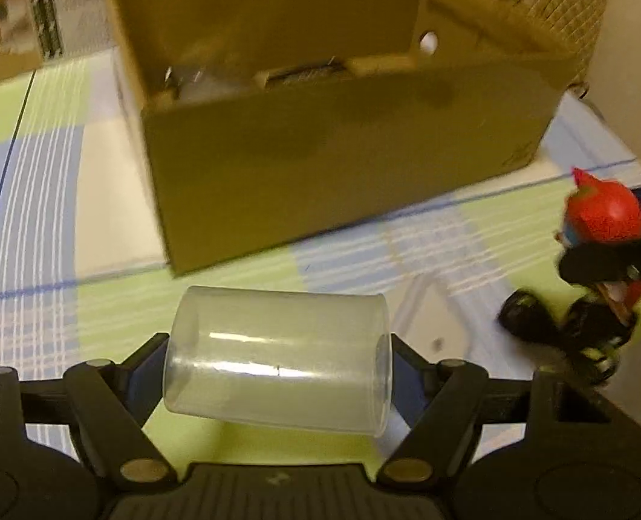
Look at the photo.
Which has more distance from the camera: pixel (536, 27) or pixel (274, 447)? Pixel (536, 27).
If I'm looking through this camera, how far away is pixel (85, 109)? ~36.8 cm.
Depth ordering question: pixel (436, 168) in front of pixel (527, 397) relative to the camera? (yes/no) No.
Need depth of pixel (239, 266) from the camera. ~29.2 cm.
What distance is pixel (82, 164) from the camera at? ~32.5 cm.
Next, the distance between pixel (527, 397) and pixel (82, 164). ~35.2 cm.
